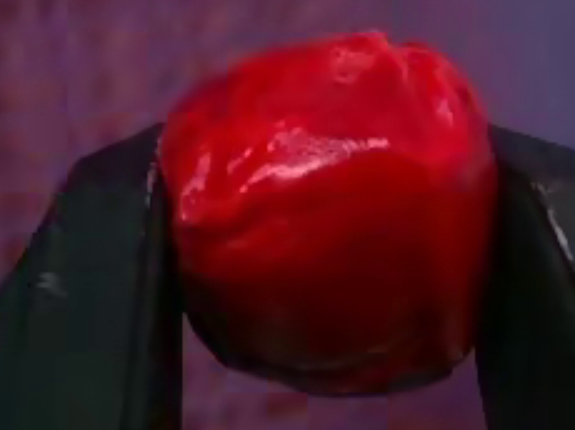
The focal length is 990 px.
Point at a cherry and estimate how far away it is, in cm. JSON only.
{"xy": [328, 196], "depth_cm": 7.2}
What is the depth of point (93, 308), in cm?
6.6
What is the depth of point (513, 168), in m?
0.077
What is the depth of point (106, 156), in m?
0.083
